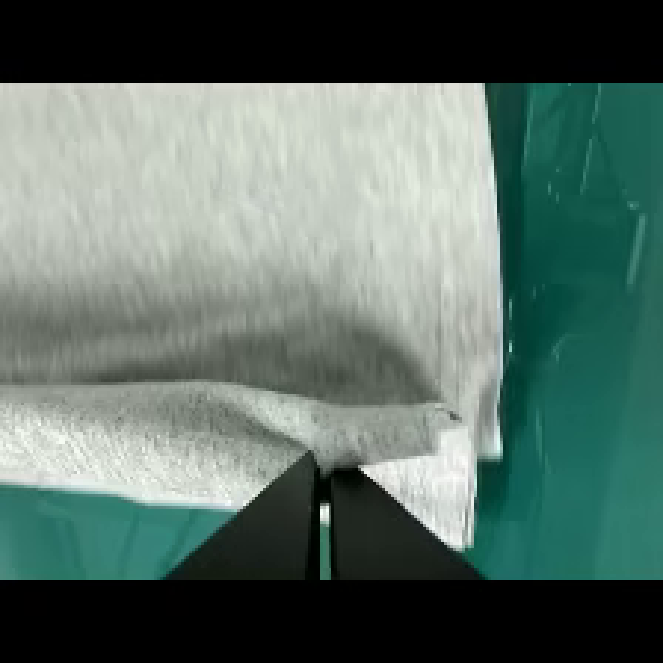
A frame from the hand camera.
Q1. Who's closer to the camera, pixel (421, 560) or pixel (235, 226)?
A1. pixel (421, 560)

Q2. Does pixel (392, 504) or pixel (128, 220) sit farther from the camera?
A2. pixel (128, 220)

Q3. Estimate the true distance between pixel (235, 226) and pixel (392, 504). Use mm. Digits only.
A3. 129

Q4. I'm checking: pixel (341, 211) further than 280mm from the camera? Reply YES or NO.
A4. NO

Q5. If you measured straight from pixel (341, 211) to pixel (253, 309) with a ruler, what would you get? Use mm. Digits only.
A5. 45

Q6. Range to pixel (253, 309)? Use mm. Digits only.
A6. 235

